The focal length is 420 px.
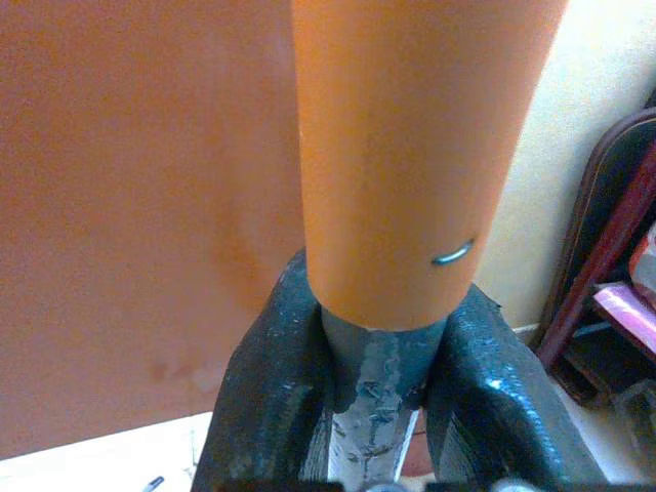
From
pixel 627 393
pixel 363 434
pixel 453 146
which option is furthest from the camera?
pixel 627 393

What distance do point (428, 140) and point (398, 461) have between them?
73 millimetres

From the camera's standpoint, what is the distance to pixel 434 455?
2.83 inches

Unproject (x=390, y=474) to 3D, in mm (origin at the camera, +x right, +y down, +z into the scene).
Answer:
(13, 51, 93)

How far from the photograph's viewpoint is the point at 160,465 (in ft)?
2.565

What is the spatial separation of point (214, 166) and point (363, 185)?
20.82 inches

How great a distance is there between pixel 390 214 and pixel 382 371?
2.7 cm

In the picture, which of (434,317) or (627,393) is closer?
(434,317)

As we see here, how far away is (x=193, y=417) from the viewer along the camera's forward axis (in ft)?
2.814

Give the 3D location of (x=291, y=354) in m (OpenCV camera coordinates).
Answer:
(-0.006, 0.017, 0.064)

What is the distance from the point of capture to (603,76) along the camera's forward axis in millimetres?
696

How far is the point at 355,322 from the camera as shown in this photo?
0.061m

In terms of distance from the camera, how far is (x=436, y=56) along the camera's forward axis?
1.78 inches

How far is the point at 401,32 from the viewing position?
0.145 feet

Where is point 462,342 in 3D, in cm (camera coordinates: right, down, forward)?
(2.1, 1.6, 6.7)

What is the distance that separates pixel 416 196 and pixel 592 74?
2.666 ft

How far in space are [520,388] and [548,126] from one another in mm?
792

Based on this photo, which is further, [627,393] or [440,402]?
[627,393]

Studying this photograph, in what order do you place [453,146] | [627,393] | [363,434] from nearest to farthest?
[453,146] < [363,434] < [627,393]

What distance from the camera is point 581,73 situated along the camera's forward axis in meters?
0.686

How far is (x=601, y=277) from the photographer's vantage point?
2.609 feet

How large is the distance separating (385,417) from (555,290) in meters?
0.947

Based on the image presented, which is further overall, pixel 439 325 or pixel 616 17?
pixel 616 17
